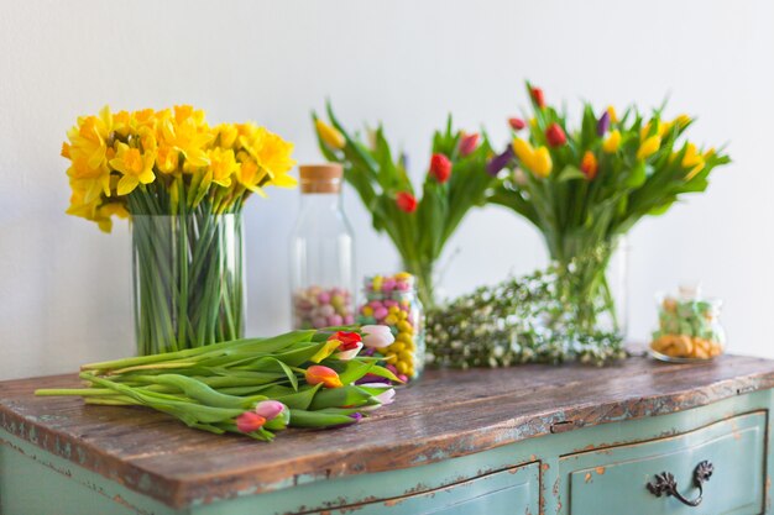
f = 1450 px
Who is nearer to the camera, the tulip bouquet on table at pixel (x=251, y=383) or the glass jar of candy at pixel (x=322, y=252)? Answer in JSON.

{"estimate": "tulip bouquet on table"}

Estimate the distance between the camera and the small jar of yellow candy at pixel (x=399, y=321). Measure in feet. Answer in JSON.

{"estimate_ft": 6.1}

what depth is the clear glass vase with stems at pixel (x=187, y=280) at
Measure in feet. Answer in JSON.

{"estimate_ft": 5.7}

